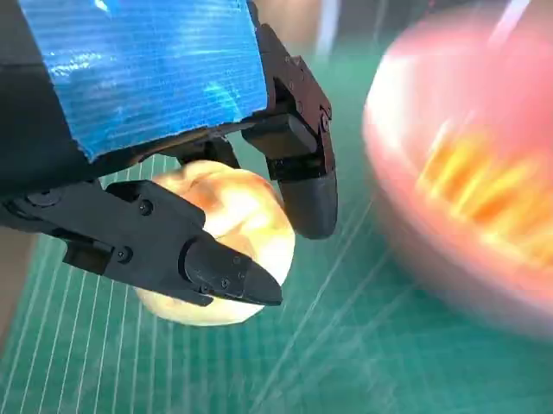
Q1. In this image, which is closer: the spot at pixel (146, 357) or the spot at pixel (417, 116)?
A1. the spot at pixel (146, 357)

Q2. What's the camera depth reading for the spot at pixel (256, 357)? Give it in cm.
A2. roughly 20.2 cm

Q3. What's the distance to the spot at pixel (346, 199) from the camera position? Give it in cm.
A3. roughly 27.5 cm

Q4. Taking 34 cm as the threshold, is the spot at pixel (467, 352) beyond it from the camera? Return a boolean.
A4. false

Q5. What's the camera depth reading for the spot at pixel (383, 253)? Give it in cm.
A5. roughly 24.5 cm

